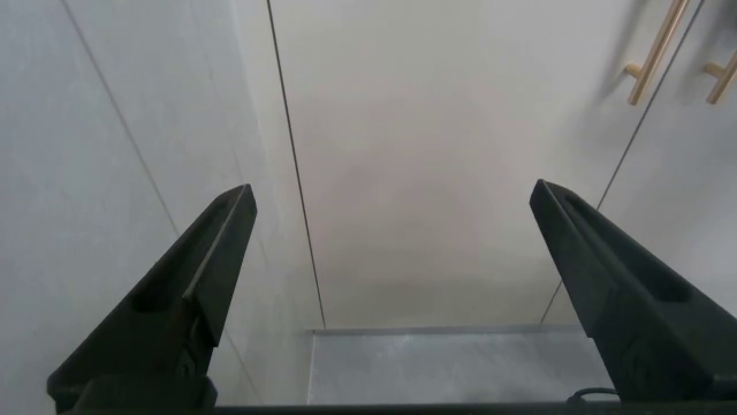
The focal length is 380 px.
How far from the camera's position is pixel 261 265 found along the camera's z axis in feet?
1.56

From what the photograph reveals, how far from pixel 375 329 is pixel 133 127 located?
614 mm

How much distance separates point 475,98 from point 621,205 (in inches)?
11.96

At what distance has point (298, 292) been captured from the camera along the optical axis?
0.64 meters

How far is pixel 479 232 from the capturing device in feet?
1.89

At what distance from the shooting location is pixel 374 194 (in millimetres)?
520

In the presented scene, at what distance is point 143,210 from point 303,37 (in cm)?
23.7

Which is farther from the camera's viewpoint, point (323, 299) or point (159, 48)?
point (323, 299)

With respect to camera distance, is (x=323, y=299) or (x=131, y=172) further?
(x=323, y=299)

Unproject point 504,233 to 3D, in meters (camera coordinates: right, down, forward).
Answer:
(0.213, 0.032, 0.579)

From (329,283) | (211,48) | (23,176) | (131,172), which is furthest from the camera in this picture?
(329,283)

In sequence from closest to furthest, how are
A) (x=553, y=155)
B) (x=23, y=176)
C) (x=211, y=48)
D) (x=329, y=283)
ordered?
(x=23, y=176) → (x=211, y=48) → (x=553, y=155) → (x=329, y=283)

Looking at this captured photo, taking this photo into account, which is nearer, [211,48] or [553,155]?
[211,48]

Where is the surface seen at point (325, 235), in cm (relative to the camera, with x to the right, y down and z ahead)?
(-6.4, 3.5, 57.1)

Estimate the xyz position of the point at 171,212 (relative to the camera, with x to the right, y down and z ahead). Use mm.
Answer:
(-145, 0, 277)

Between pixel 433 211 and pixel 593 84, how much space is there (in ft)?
0.81

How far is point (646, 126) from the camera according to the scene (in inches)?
18.14

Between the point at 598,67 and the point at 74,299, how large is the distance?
50.6 centimetres

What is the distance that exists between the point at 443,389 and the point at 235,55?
62.4 cm

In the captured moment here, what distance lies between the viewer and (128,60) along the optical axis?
0.23 metres

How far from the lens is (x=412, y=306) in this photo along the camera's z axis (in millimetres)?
705

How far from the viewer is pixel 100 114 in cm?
20.7

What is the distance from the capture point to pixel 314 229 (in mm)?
562
